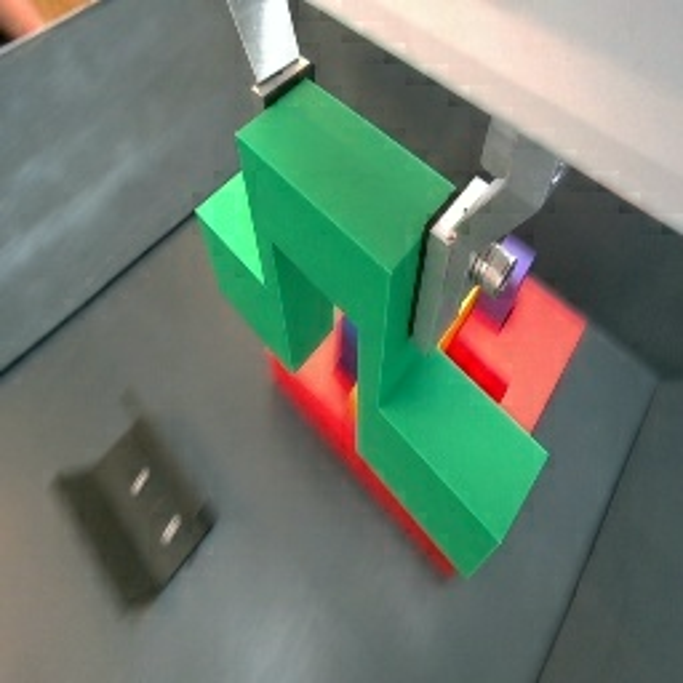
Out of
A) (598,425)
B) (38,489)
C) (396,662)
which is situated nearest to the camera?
(396,662)

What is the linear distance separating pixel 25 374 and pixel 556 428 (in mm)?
579

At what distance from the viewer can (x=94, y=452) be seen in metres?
0.422

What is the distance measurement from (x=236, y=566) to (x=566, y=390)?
1.217 feet

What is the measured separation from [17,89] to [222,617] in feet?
1.510

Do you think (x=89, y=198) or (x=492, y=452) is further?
(x=89, y=198)

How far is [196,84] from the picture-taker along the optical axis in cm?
55.2

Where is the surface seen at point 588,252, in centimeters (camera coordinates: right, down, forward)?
(27.9, -7.3, 45.3)

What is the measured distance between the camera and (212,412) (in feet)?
1.447

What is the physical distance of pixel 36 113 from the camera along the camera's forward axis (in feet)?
1.491

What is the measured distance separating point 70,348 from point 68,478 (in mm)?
138

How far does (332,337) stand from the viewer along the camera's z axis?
0.416 metres

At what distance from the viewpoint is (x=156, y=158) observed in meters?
0.530

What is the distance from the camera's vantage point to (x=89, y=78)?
1.580 ft

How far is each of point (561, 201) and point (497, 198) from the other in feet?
1.361

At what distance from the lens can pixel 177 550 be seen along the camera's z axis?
376 millimetres

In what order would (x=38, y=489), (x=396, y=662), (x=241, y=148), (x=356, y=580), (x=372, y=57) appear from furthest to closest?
(x=372, y=57) > (x=38, y=489) > (x=356, y=580) > (x=396, y=662) > (x=241, y=148)

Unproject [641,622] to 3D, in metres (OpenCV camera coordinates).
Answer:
(0.238, 0.163, 0.319)

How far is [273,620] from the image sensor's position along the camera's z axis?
1.184 ft

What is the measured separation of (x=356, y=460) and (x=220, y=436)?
0.472 feet

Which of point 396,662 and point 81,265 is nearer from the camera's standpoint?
point 396,662

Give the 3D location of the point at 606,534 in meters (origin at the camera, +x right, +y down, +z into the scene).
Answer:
(0.251, 0.134, 0.379)
